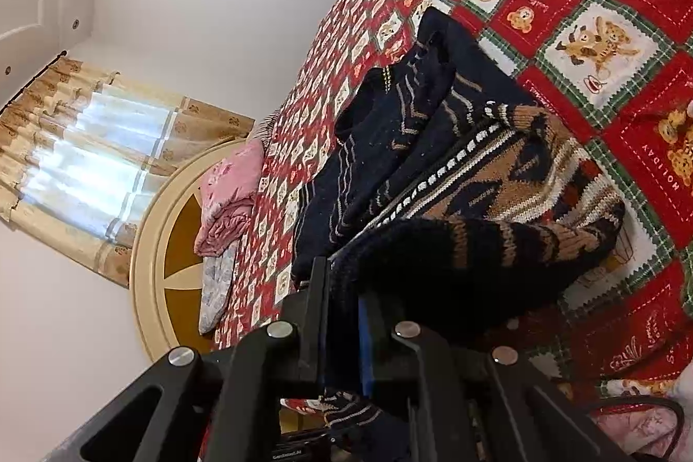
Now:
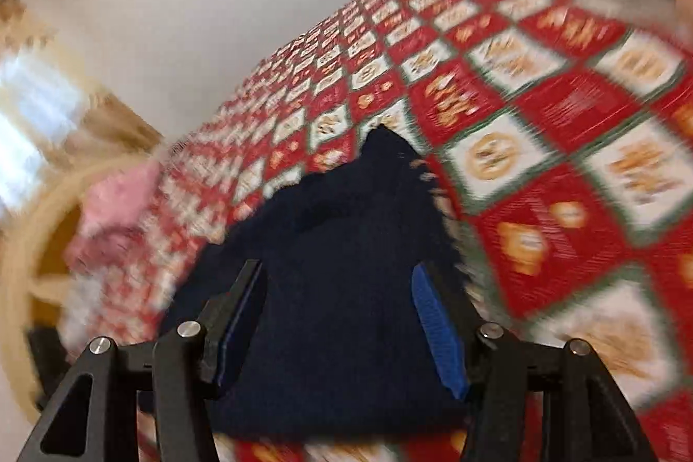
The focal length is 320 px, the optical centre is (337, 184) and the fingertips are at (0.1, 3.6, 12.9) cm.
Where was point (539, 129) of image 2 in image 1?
out of view
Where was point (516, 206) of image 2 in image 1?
[511, 1]
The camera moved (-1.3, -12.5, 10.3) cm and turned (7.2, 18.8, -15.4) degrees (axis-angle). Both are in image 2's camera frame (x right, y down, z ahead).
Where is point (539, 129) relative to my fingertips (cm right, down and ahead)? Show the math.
Same point in image 1: out of view, so can't triangulate
Estimated depth ≈ 23.8 cm
Right of the camera ≈ 17.7 cm
Down from the camera ≈ -4.8 cm
Offset = (right, down, depth) − fingertips = (17.7, -4.8, 23.8) − (0.1, 3.6, 12.9) = (17.6, -8.4, 10.9) cm
Between the fingers? no
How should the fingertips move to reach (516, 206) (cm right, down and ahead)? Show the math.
Same point in image 1: (511, 1)
Lens distortion: too large to triangulate
Estimated depth ≈ 21.6 cm
Right of the camera ≈ 13.6 cm
Down from the camera ≈ 1.7 cm
Offset = (right, down, depth) − fingertips = (13.6, 1.7, 21.6) − (0.1, 3.6, 12.9) = (13.5, -1.9, 8.7) cm
Between the fingers? no
